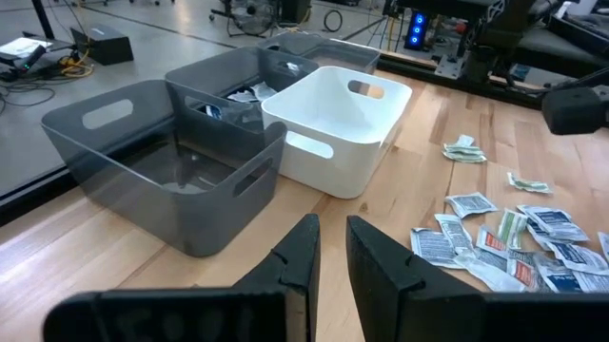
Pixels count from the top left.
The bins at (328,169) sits 34.5 cm from the camera.
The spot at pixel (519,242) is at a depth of 32.9 cm.
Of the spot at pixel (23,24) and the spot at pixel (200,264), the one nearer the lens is the spot at pixel (200,264).
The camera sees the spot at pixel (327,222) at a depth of 33.0 cm.
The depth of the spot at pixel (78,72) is 269.4 cm.
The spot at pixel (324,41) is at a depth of 69.7 cm.
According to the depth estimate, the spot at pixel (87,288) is 24.9 cm from the camera.
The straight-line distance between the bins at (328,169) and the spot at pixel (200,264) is 16.3 cm.
